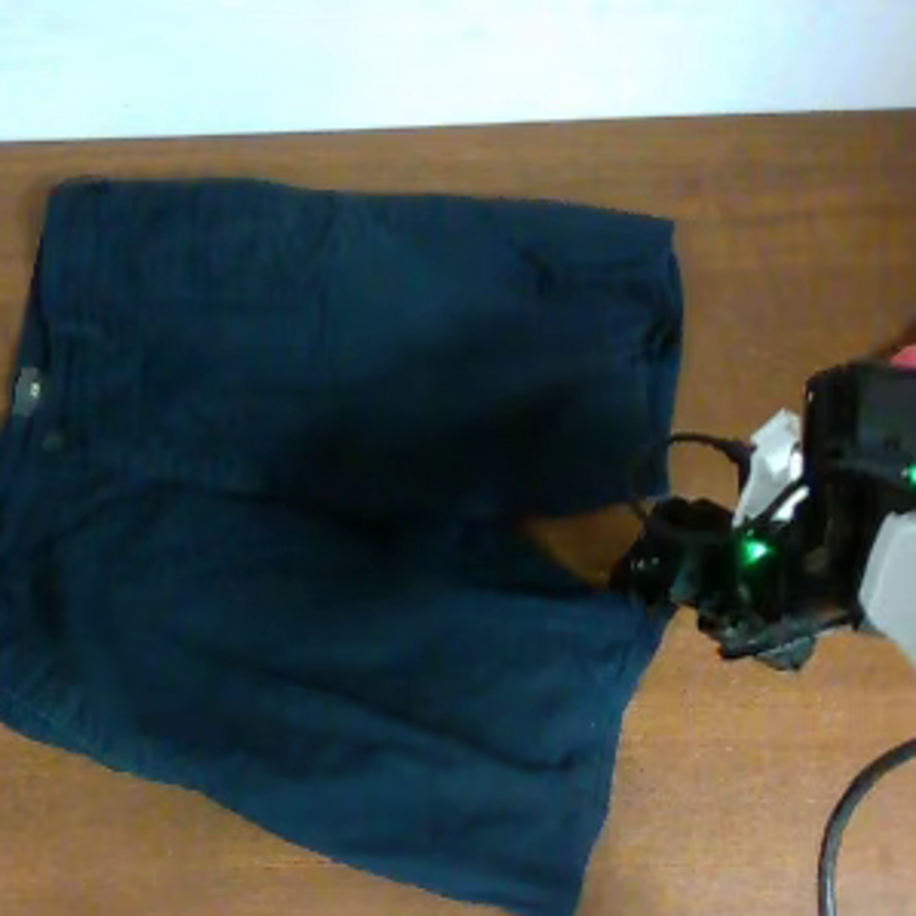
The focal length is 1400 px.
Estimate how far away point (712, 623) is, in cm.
82.6
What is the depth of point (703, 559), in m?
0.81
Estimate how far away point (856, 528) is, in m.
0.66
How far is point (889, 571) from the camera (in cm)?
62.7
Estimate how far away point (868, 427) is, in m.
0.72
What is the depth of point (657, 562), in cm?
82.5
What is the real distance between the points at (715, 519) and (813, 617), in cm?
8.2
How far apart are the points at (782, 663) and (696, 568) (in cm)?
9.1
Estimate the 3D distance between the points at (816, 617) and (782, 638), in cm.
5.3
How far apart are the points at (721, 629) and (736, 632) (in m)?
0.009
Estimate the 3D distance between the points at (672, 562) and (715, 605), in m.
0.04
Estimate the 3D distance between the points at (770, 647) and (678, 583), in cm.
7.4
